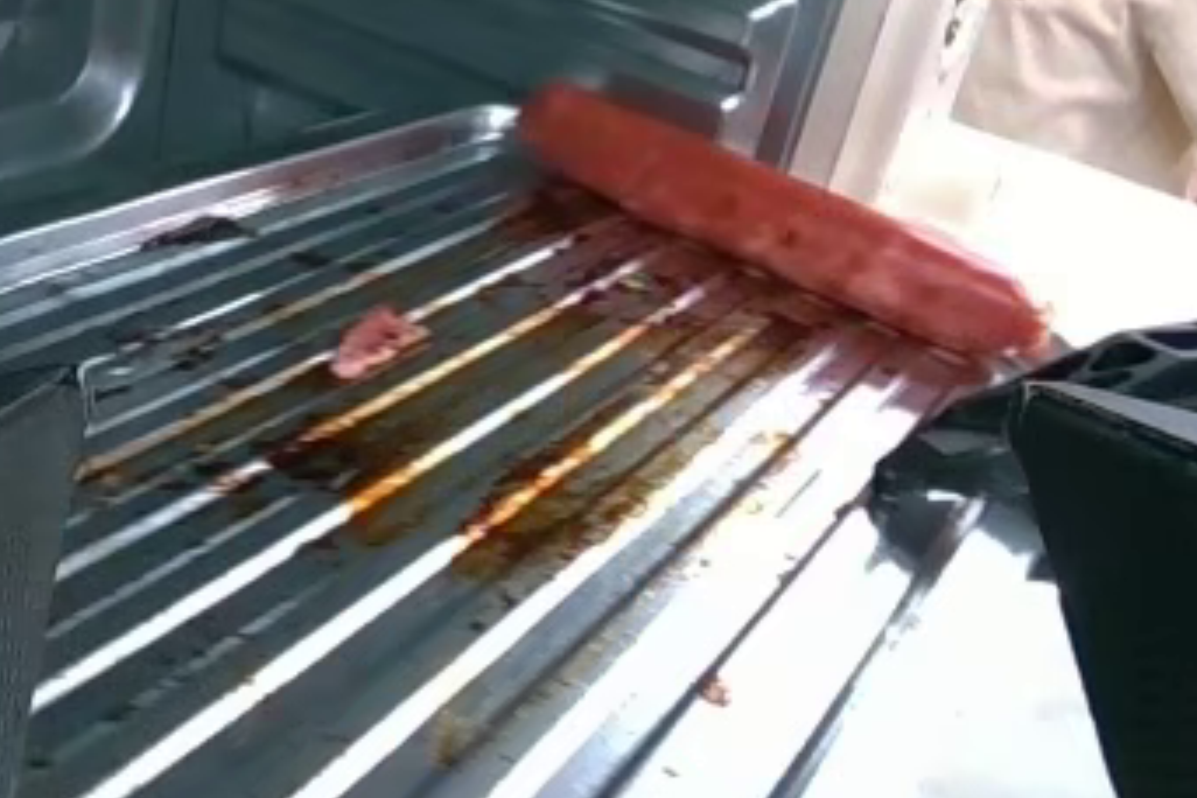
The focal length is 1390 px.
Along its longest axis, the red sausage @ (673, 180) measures one hundred forty millimetres.
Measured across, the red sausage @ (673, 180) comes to twenty-two millimetres.
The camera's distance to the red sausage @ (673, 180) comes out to three hundred forty millimetres.
